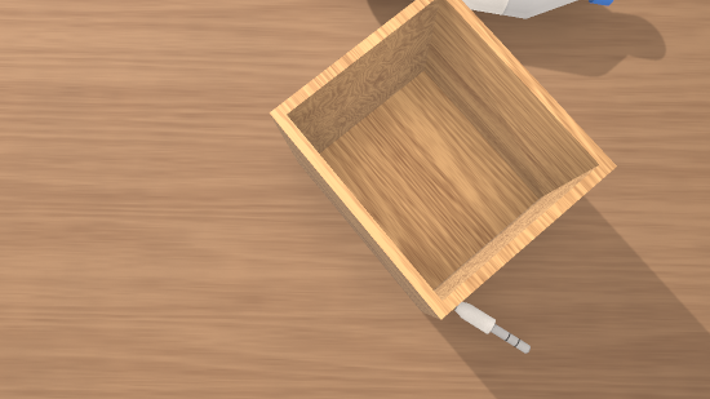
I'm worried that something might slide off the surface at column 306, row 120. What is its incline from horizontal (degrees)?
90 degrees.

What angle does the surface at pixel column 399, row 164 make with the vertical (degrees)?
90 degrees.

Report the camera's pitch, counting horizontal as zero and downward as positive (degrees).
80 degrees.

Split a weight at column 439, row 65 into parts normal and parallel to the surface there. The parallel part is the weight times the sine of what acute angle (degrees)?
90 degrees.

